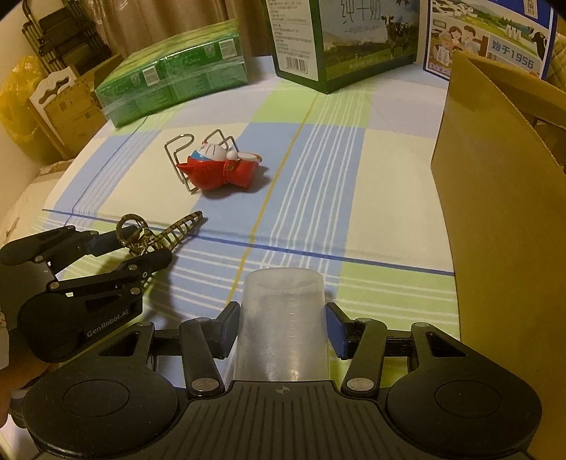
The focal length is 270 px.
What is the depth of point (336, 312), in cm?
11.7
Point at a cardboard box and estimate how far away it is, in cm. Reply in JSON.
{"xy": [325, 45], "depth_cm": 27.0}
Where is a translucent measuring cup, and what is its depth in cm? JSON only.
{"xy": [282, 334], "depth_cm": 11.6}
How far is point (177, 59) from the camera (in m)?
0.32
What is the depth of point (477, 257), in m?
0.13
